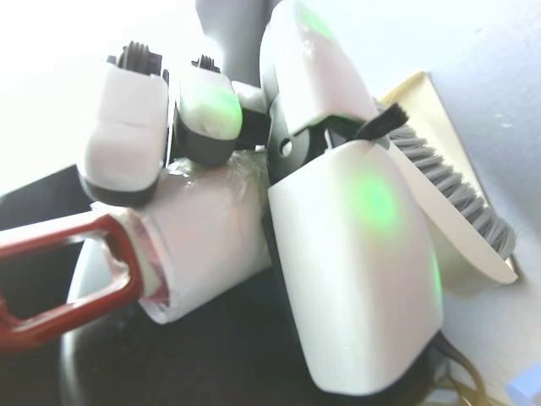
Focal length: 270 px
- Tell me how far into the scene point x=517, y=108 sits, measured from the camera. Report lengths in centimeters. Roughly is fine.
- Roughly 15 cm.
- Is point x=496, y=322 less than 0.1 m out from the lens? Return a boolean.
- False
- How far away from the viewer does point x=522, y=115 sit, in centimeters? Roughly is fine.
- Roughly 15 cm.
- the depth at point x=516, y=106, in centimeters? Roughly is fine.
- Roughly 15 cm.
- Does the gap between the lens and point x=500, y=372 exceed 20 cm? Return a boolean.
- True
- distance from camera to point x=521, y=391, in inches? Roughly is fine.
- Roughly 8 in.
